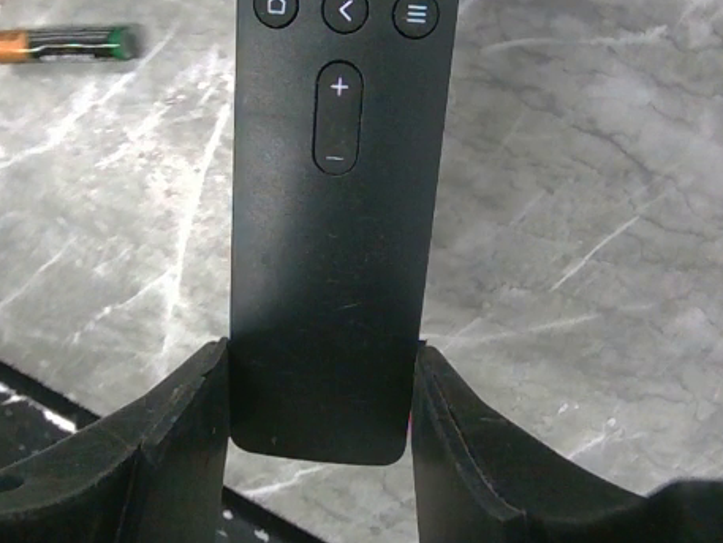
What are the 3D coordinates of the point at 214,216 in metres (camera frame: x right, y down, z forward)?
(-0.046, -0.017, 0.213)

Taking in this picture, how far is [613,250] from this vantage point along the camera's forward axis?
0.20 m

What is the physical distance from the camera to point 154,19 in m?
0.20

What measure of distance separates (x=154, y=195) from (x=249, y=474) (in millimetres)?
101

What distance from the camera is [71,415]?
245mm

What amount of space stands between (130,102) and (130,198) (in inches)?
1.18

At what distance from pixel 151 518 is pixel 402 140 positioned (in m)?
0.07

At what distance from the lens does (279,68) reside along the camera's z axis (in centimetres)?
11.8

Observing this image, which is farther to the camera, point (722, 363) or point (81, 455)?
point (722, 363)

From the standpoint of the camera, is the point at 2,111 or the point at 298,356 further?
the point at 2,111

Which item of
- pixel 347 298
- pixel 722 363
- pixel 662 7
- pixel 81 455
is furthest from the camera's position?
pixel 722 363

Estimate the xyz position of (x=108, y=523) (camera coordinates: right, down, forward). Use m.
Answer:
(-0.025, 0.024, 0.066)

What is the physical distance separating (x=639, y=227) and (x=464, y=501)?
15.0 centimetres

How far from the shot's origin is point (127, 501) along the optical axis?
2.87 inches

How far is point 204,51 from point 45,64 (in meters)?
0.05

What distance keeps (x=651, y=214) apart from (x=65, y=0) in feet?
0.59

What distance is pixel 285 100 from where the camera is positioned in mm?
120

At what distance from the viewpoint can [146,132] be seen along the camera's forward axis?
209 millimetres

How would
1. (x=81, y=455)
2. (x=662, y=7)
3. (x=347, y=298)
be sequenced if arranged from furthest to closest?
1. (x=662, y=7)
2. (x=347, y=298)
3. (x=81, y=455)

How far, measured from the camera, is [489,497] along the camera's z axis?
68 millimetres

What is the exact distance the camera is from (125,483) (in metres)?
0.08

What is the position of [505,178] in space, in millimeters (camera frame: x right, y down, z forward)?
(41, -27, 197)

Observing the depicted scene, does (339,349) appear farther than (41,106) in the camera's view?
No
